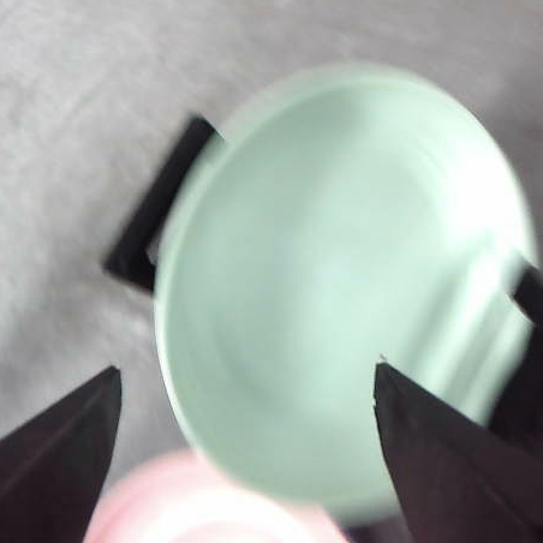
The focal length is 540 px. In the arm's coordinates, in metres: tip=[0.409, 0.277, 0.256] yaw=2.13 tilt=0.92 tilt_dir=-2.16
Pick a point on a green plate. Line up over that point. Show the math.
Green plate: pixel (344, 279)
Spot straight below the gripper: (430, 459)
Offset right in the image ~ -0.016 m
Offset up in the image ~ 0.077 m
Image right, in the arm's axes = (cos(yaw), sin(yaw)) = (cos(2.13), sin(2.13)) = (-0.531, 0.848)
Image up, in the arm's axes = (-sin(yaw), cos(yaw)) = (-0.848, -0.531)
Move = offset right * image right + offset up * image up = -0.016 * (-0.531, 0.848) + 0.077 * (-0.848, -0.531) = (-0.057, -0.054) m
Target = tip + move = (0.409, 0.277) + (-0.057, -0.054) = (0.352, 0.223) m
Length of the move = sqrt((-0.057)**2 + (-0.054)**2) = 0.079 m
Lined up to begin with (within 0.02 m)? 0.079 >= 0.02, so no
